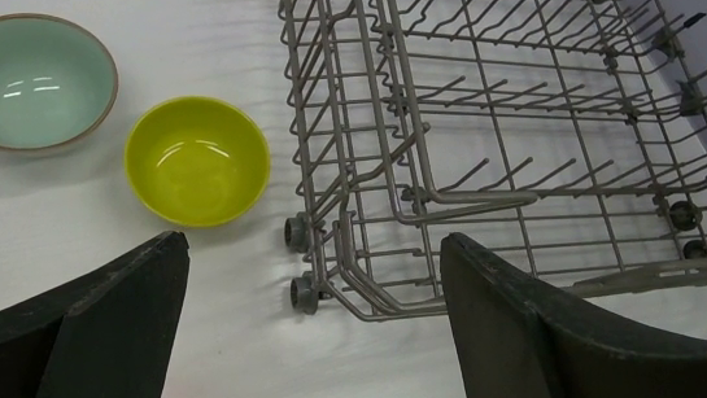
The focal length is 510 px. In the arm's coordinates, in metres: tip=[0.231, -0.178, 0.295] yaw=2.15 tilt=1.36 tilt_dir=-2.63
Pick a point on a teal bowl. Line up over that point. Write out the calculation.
Teal bowl: at (26, 82)
Spot straight below the gripper: (220, 361)
Offset right in the picture: about -0.178 m
Offset up in the picture: about 0.205 m
Picture right, in the arm's axes = (cos(yaw), sin(yaw)) = (cos(2.15), sin(2.15)) = (-0.547, 0.837)
Picture up, in the arm's axes = (-sin(yaw), cos(yaw)) = (-0.837, -0.547)
Move = offset right * picture right + offset up * picture up = -0.178 * (-0.547, 0.837) + 0.205 * (-0.837, -0.547) = (-0.074, -0.261) m
New position = tip + move = (0.231, -0.178) + (-0.074, -0.261) = (0.157, -0.439) m
Length of the move = sqrt((-0.074)^2 + (-0.261)^2) = 0.271 m
Lined up before the move (within 0.02 m)? 0.271 >= 0.02, so no
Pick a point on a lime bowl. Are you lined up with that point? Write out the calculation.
Lime bowl: at (196, 160)
Spot straight below the gripper: (220, 361)
Offset right in the picture: about -0.038 m
Offset up in the picture: about 0.165 m
Picture right, in the arm's axes = (cos(yaw), sin(yaw)) = (cos(2.15), sin(2.15)) = (-0.547, 0.837)
Picture up, in the arm's axes = (-sin(yaw), cos(yaw)) = (-0.837, -0.547)
Move = offset right * picture right + offset up * picture up = -0.038 * (-0.547, 0.837) + 0.165 * (-0.837, -0.547) = (-0.117, -0.122) m
New position = tip + move = (0.231, -0.178) + (-0.117, -0.122) = (0.114, -0.300) m
Length of the move = sqrt((-0.117)^2 + (-0.122)^2) = 0.169 m
Lined up (within 0.02 m)? 0.169 >= 0.02, so no
